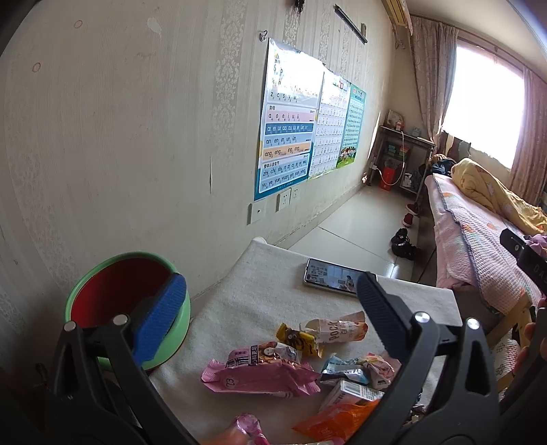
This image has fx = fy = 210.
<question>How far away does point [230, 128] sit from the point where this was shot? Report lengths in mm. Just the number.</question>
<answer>565</answer>
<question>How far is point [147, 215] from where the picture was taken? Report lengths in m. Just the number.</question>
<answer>0.462</answer>
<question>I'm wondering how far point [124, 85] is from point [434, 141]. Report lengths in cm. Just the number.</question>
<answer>281.0</answer>
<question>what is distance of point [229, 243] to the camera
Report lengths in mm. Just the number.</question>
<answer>774</answer>
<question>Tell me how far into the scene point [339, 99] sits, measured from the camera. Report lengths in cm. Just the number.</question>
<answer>101.9</answer>
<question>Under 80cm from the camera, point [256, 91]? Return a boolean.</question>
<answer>True</answer>
